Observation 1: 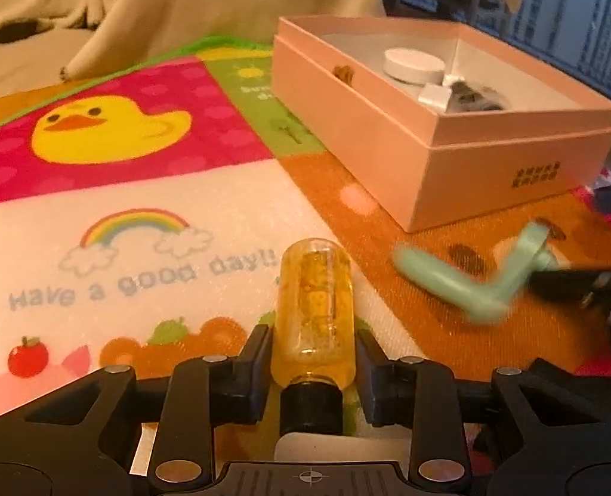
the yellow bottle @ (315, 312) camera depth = 6 inches
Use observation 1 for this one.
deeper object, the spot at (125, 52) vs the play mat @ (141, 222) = the spot at (125, 52)
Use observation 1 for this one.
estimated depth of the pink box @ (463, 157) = 8 inches
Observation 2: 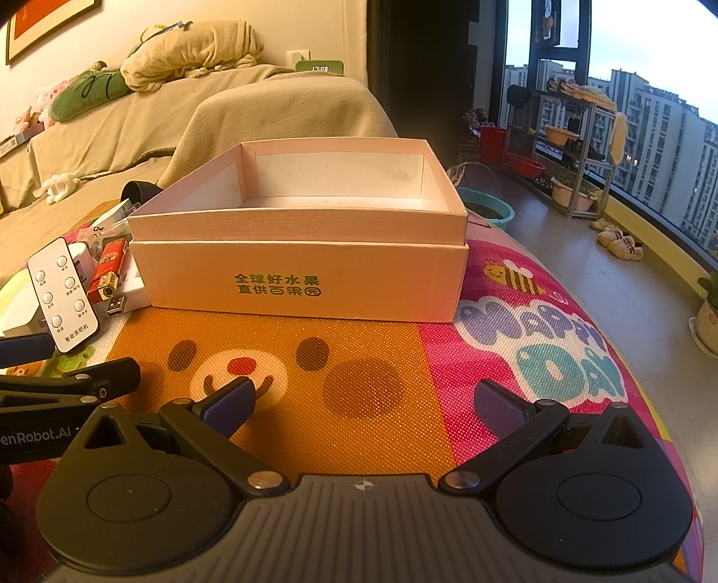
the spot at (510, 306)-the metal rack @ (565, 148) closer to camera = the spot at (510, 306)
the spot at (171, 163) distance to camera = 16 inches
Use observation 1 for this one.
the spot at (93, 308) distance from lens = 7 inches
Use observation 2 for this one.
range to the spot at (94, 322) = 7 inches
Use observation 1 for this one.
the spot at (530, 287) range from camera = 8 inches
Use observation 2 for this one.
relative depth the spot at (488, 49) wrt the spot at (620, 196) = 39 inches
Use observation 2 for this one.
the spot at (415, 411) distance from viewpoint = 6 inches
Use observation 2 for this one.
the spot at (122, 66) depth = 27 inches
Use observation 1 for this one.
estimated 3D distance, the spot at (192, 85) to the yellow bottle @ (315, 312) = 11 inches
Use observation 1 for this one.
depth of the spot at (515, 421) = 3 inches
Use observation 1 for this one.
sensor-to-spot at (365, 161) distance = 10 inches
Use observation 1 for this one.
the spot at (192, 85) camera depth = 14 inches
